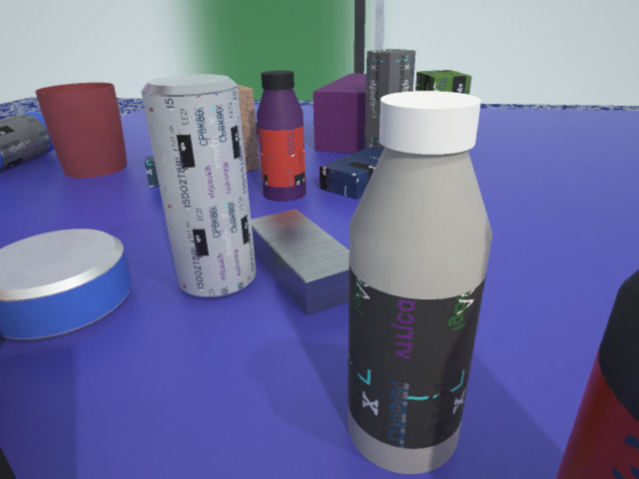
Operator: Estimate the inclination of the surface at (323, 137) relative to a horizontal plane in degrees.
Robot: 90
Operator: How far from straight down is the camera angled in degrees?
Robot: 63
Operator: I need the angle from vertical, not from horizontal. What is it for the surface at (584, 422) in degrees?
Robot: 1
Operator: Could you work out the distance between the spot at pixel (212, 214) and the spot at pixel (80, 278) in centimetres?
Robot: 8.3
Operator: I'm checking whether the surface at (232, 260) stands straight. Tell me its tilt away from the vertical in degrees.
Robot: 0
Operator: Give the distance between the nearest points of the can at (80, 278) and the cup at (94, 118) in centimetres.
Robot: 22.5
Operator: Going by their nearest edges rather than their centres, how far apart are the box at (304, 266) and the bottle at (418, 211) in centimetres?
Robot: 6.9
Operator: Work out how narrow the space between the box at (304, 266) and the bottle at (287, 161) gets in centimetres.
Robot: 7.9
